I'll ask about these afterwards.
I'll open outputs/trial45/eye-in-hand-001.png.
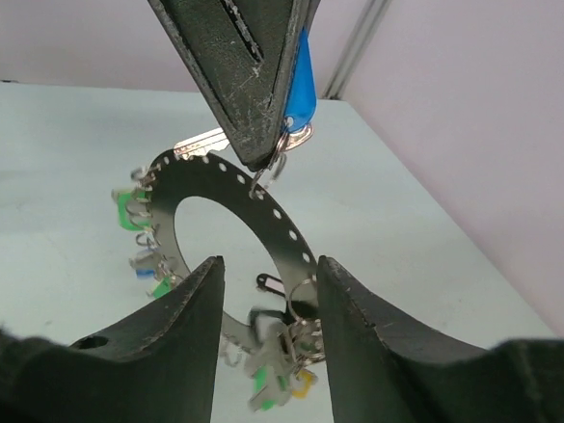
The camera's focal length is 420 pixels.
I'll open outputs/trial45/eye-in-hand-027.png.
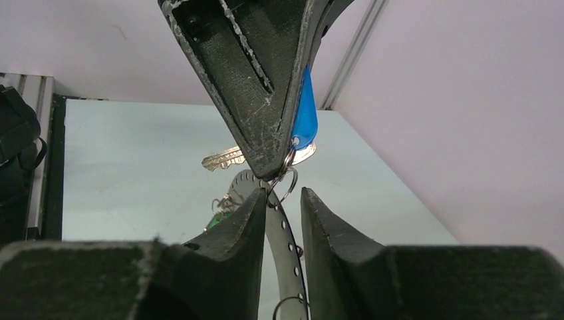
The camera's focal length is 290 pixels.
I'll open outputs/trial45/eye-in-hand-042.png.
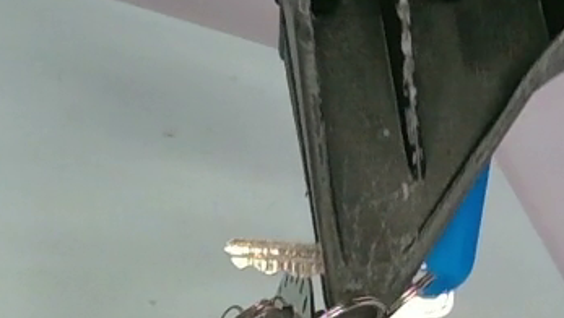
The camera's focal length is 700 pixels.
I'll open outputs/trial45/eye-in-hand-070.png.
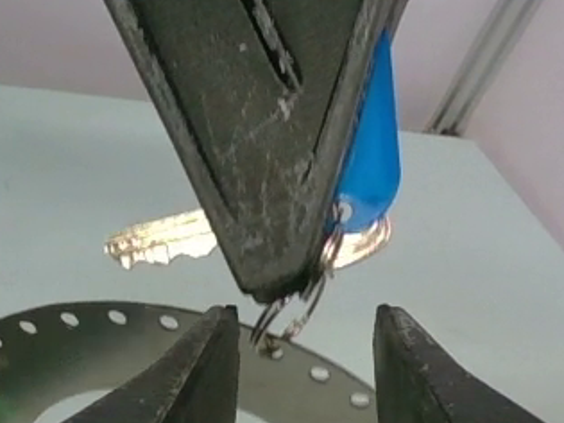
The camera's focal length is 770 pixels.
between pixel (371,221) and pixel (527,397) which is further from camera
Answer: pixel (527,397)
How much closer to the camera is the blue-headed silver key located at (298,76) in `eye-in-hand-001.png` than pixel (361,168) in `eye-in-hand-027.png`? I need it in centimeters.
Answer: 57.7
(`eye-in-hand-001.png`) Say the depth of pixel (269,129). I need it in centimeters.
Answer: 14.4
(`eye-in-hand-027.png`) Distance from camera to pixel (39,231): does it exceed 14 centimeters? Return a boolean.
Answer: true
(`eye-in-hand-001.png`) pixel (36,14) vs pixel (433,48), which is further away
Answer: pixel (433,48)
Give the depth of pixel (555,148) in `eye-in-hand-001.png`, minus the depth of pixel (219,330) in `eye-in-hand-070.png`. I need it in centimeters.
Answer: 48.6
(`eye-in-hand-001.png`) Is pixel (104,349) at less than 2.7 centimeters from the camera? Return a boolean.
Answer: false
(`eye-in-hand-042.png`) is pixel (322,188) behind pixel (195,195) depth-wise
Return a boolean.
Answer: false
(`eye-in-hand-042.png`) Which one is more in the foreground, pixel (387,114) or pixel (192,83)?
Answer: pixel (387,114)
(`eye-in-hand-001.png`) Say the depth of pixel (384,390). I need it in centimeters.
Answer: 6.2
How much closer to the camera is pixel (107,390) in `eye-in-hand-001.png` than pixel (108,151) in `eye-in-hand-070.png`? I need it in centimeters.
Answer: 59.3
